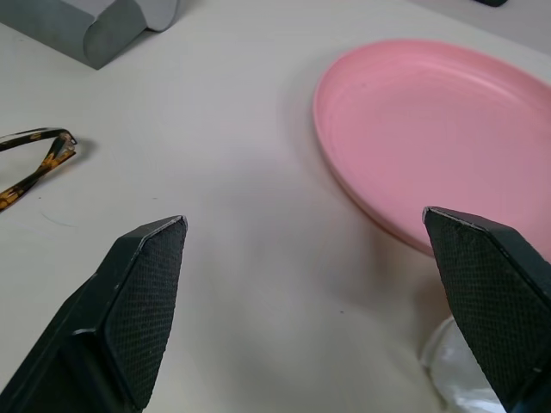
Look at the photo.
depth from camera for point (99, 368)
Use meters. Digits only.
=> 0.059
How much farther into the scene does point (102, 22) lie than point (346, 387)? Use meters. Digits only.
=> 0.087
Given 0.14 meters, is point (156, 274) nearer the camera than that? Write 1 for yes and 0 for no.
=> 1
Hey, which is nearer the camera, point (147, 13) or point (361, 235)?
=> point (361, 235)
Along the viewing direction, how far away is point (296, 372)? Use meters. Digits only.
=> 0.134
